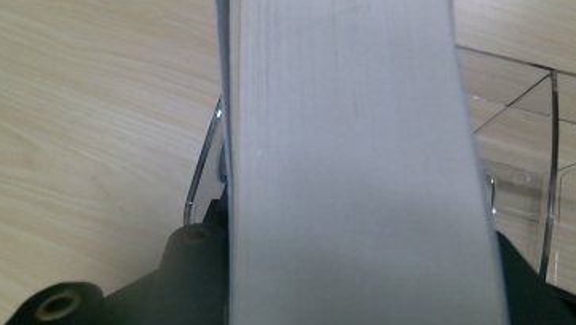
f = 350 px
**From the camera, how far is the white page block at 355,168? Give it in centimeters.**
Depth: 7.0 centimeters.

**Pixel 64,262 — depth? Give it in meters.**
0.273 meters from the camera.

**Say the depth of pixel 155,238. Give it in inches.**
The camera is 11.0 inches from pixel 155,238.

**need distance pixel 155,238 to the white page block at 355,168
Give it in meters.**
The distance is about 0.249 meters.

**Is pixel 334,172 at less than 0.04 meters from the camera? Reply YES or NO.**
NO.

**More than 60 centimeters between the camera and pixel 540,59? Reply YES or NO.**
NO.

